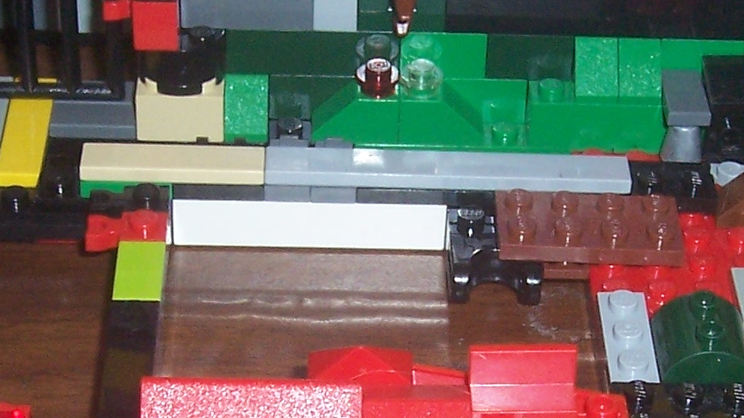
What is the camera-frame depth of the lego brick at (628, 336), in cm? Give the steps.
Edges: (620, 289), (636, 381)
Physical size across the view: about 1.6 cm
Apparent size = sqrt((636 - 620)^2 + (381 - 289)^2) = 93 px
Focal length: about 2160 px
Depth = focal length * physical size / apparent size = 2160 * 1.6 / 93 = 37.2 cm
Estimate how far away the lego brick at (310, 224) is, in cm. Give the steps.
Edges: (171, 221), (447, 228)
Physical size across the view: about 4.9 cm
Apparent size = sqrt((447 - 171)^2 + (228 - 221)^2) = 276 px
Depth = focal length * physical size / apparent size = 2160 * 4.9 / 276 = 38.3 cm
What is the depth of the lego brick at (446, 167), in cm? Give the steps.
Edges: (264, 164), (629, 176)
Physical size across the view: about 6.5 cm
Apparent size = sqrt((629 - 264)^2 + (176 - 164)^2) = 365 px
Depth = focal length * physical size / apparent size = 2160 * 6.5 / 365 = 38.5 cm
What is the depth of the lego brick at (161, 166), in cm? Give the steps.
Edges: (80, 163), (265, 164)
Physical size across the view: about 3.2 cm
Apparent size = sqrt((265 - 80)^2 + (164 - 163)^2) = 185 px
Depth = focal length * physical size / apparent size = 2160 * 3.2 / 185 = 37.4 cm
